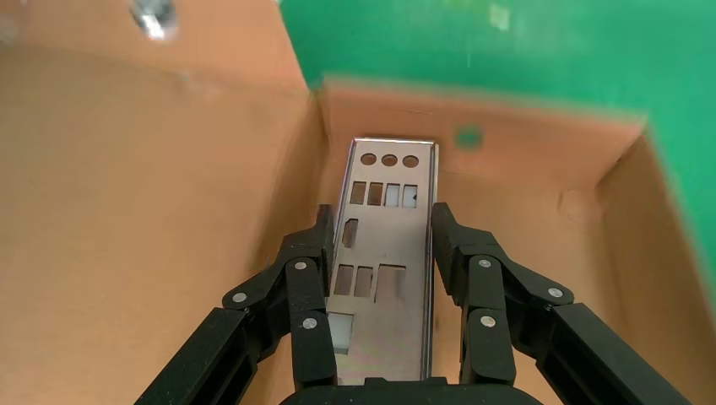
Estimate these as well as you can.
point (613,216) z distance from camera	21.9 cm
viewer distance to point (441,119)	21.3 cm
farthest of point (490,318) and point (338,111)	Point (338,111)
farther from camera (point (408,137) vs point (388,386))	Point (408,137)
point (332,132) camera range	23.9 cm
point (490,318) to point (332,132) dist	17.2 cm
